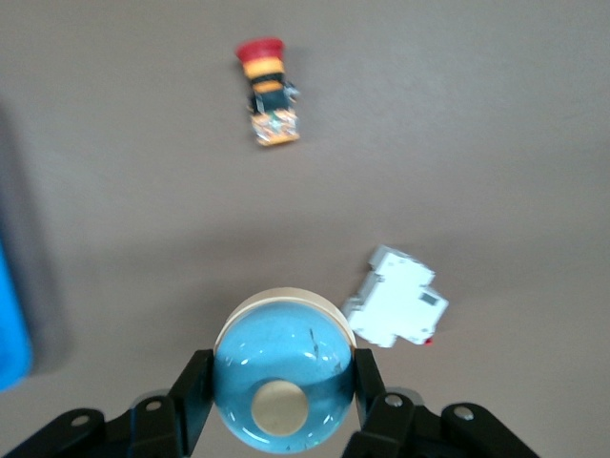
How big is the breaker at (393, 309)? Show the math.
True size ~ 7.8 cm
Edges: (374, 343), (420, 263)
Size in pixels = sqrt((420 - 374)**2 + (343 - 263)**2) = 92 px
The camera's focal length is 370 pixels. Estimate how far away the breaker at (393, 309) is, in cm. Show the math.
Distance = focal length * true size / size in pixels = 370 * 7.8 / 92 = 31.4 cm
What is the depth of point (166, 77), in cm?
30.9
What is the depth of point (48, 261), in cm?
33.5
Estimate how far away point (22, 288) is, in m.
0.34
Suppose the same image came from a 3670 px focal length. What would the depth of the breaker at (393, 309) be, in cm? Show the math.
Distance = focal length * true size / size in pixels = 3670 * 7.8 / 92 = 311.2 cm
